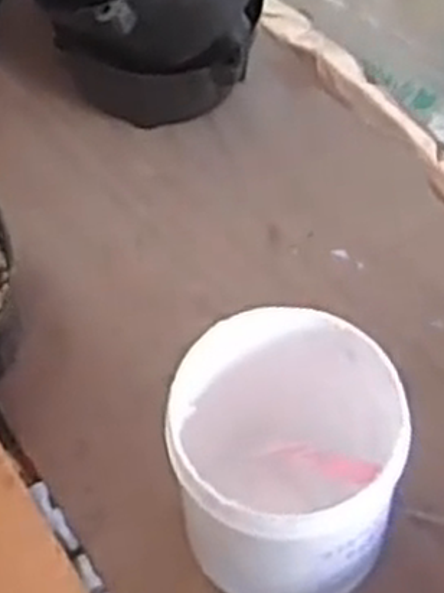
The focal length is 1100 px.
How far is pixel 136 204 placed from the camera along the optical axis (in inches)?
25.26

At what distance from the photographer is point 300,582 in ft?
1.566

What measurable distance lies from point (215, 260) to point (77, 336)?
0.088 metres

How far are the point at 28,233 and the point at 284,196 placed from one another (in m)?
0.151

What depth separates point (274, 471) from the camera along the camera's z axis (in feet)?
1.780

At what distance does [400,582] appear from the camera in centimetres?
52.2

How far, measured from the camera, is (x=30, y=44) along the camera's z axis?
2.383ft

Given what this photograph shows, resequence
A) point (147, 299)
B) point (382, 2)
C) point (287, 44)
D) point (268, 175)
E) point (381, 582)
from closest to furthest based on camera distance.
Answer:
point (381, 582) → point (147, 299) → point (268, 175) → point (287, 44) → point (382, 2)

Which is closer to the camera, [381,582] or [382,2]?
[381,582]

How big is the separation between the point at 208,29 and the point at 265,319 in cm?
20.2

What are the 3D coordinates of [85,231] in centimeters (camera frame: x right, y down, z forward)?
(-7.8, -3.7, 63.1)

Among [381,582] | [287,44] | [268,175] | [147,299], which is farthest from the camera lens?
[287,44]

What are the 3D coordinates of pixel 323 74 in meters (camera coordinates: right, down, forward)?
(0.066, -0.144, 0.704)

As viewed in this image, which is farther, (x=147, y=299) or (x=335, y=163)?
(x=335, y=163)

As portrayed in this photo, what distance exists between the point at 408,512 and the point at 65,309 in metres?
0.205

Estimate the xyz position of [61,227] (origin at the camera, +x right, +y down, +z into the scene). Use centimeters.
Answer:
(-9.3, -4.0, 63.5)

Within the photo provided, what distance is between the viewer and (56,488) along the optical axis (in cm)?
55.1

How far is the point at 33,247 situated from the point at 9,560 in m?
0.181

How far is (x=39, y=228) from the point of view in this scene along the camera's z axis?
635mm

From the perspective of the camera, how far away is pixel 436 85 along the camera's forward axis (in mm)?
1353

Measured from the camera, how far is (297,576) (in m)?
0.474

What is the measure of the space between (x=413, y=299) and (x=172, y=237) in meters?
0.137

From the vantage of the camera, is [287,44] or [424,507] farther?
[287,44]
